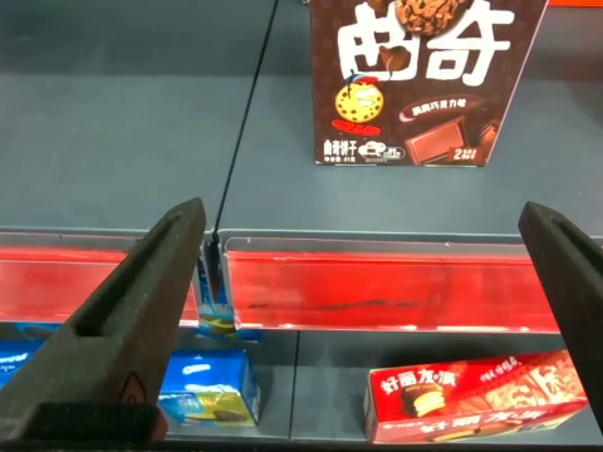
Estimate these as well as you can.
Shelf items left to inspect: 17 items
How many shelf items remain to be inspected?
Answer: There are 17 items left to inspect.
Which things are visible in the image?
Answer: Packaged food boxes, shelves, shelf-edge strips, gripper fingers
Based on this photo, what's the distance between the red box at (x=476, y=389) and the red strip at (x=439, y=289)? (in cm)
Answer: Just about 28.7 cm.
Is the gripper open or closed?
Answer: The gripper is open.
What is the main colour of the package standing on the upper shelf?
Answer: Dark brown
